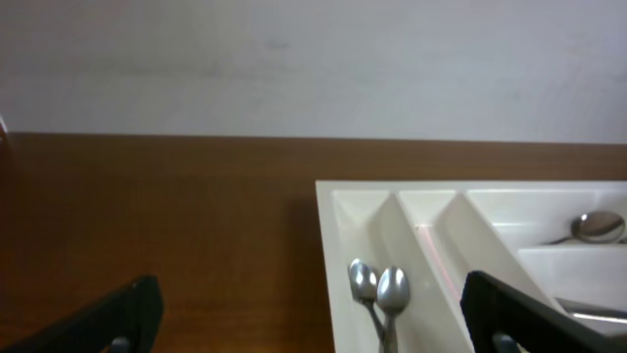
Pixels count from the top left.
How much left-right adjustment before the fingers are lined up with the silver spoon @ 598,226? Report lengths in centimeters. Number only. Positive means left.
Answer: -33.9
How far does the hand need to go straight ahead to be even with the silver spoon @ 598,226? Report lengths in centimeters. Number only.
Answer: 24.2
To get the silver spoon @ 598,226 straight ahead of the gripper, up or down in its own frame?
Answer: down
